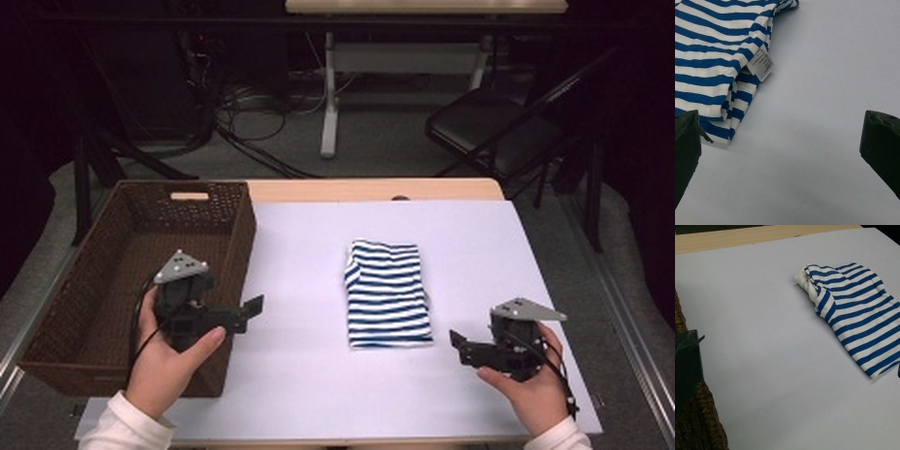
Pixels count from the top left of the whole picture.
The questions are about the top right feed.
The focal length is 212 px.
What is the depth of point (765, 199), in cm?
15.5
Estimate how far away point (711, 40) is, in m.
0.223
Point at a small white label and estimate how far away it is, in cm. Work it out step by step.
Pixel: (760, 64)
Edge pixels: (752, 57), (770, 71)
Size in pixels = sqrt((770 - 752)^2 + (71 - 57)^2) = 23 px
Real size ≈ 2.2 cm
Depth = focal length * real size / size in pixels = 212 * 2.2 / 23 = 20.3 cm
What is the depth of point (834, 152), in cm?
17.1
